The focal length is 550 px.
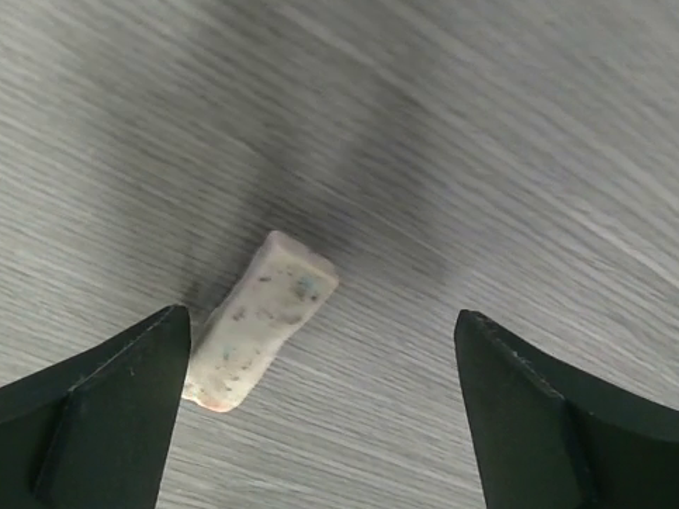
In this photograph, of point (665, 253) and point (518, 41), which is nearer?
point (518, 41)

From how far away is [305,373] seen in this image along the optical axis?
0.17m

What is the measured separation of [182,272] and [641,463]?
0.12m

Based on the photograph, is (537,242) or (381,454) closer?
(537,242)

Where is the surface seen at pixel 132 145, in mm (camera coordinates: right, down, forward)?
(-50, -26, 131)

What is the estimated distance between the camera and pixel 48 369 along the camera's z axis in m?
0.10

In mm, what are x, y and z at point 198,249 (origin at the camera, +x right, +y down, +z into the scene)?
(-38, -1, 147)

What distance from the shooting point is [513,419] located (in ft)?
0.34

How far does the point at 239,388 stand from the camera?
154 millimetres

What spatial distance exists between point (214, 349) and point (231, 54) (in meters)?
0.08

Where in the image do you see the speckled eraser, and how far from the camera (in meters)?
(260, 321), 0.148 meters

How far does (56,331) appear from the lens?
15.1cm

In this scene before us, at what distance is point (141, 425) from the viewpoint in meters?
0.11

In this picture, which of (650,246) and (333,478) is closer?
(650,246)

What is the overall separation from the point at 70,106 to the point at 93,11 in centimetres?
2.2

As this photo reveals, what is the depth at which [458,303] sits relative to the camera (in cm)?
17.0

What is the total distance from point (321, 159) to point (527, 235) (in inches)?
2.62

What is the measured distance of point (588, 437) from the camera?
0.242 ft
